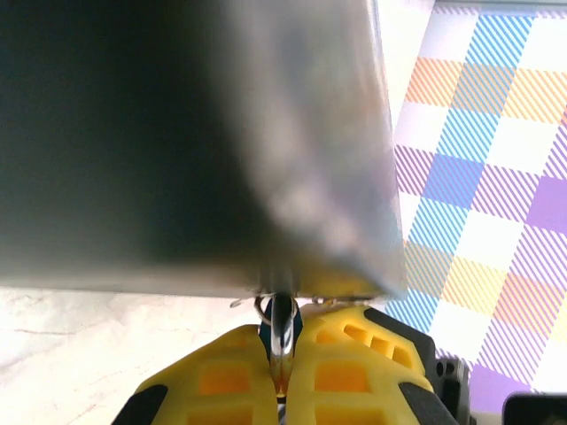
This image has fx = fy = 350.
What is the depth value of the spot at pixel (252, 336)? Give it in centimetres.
8.2
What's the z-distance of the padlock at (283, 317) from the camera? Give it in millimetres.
77
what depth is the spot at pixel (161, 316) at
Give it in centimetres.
19.6
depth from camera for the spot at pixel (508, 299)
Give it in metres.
0.604
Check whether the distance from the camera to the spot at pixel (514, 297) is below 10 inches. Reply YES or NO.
NO
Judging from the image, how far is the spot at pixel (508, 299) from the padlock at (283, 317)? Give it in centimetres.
67.5
